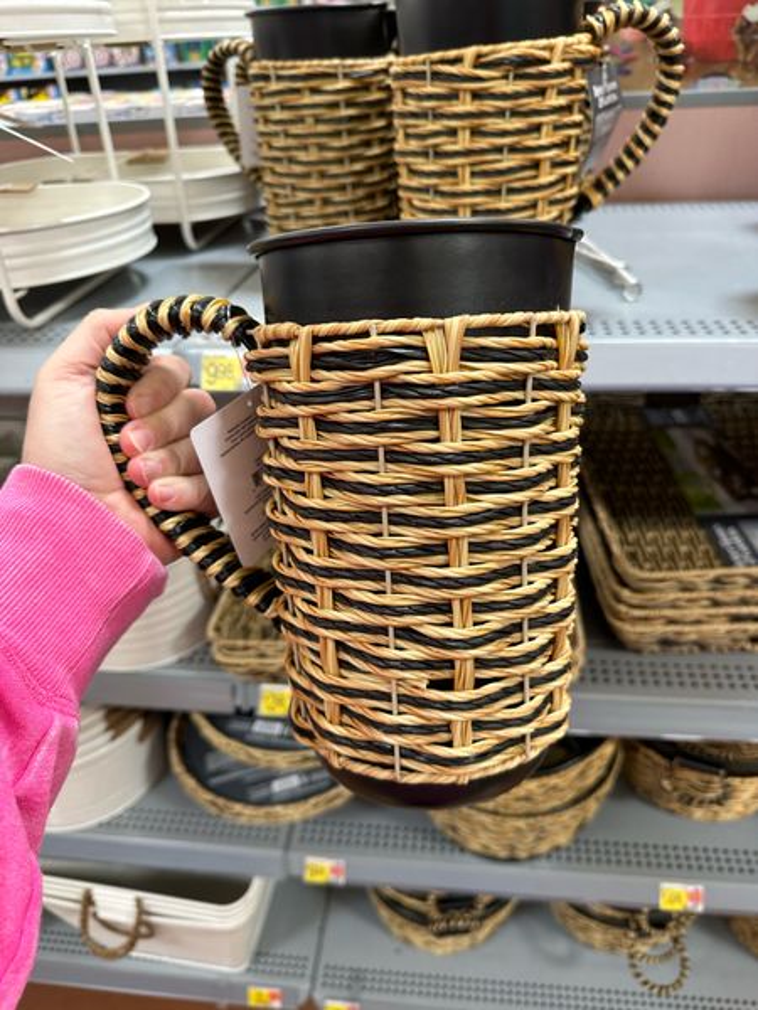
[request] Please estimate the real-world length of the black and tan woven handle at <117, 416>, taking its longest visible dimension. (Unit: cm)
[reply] 14.3cm
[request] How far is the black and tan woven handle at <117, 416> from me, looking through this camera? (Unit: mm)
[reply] 507mm
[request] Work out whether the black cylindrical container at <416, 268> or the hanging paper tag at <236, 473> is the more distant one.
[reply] the hanging paper tag
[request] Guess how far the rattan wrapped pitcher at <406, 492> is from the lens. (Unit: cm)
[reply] 42.7cm
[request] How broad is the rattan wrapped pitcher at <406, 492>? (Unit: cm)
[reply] 16.3cm
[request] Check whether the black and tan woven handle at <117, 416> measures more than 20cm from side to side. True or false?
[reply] false
